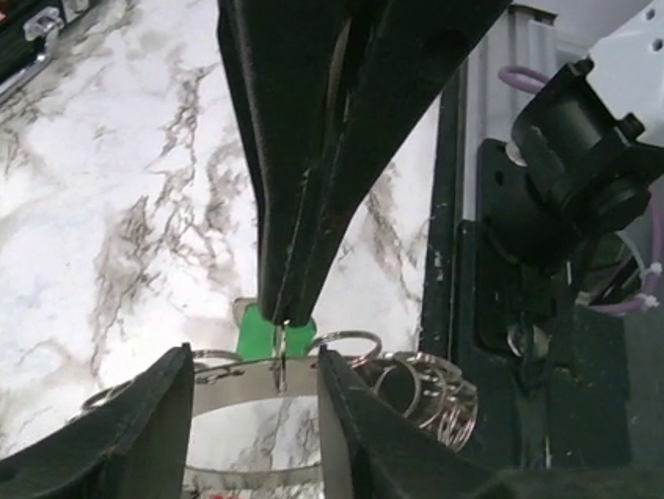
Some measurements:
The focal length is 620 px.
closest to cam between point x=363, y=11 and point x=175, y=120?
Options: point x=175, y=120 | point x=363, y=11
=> point x=363, y=11
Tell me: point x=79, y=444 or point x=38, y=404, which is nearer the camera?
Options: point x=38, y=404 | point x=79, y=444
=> point x=79, y=444
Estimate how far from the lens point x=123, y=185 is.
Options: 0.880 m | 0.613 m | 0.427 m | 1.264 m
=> 0.427 m
